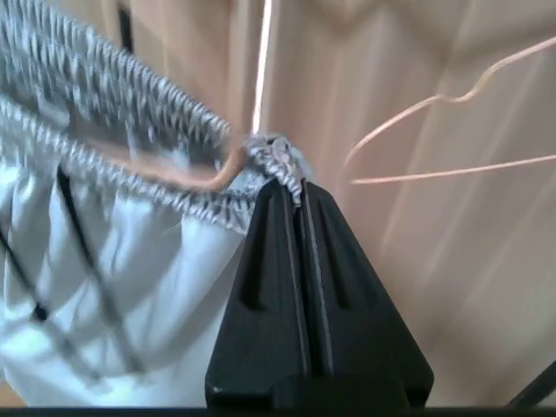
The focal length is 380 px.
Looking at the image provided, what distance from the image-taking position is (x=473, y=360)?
0.89 meters

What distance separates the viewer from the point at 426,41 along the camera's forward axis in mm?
528

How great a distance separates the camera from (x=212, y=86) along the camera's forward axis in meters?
0.72

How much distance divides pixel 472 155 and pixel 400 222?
0.605 feet

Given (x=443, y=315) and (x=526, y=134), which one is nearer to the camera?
(x=526, y=134)

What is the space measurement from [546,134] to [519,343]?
18.85 inches

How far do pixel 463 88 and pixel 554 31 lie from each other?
0.12 metres

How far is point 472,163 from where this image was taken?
0.61m

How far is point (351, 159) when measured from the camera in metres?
0.69

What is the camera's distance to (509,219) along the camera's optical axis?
0.64m

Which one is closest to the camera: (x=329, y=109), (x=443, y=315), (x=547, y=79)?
(x=547, y=79)

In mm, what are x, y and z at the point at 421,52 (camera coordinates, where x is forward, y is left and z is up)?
(541, -201, 220)

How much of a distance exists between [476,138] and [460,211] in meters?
0.14

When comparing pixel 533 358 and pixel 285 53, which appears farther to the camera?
pixel 533 358

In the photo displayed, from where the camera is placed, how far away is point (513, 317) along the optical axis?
0.76 metres

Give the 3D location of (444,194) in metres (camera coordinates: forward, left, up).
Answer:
(0.659, -0.284, 0.025)

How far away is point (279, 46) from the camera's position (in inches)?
24.63

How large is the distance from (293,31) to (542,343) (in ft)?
2.52

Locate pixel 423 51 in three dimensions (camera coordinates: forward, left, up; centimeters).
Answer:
(53.9, -20.4, 22.1)

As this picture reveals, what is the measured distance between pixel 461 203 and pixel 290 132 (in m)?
0.32

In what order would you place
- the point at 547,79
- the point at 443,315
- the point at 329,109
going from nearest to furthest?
1. the point at 547,79
2. the point at 329,109
3. the point at 443,315

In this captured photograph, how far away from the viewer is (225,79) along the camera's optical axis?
27.20 inches

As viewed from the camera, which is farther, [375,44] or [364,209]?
[364,209]
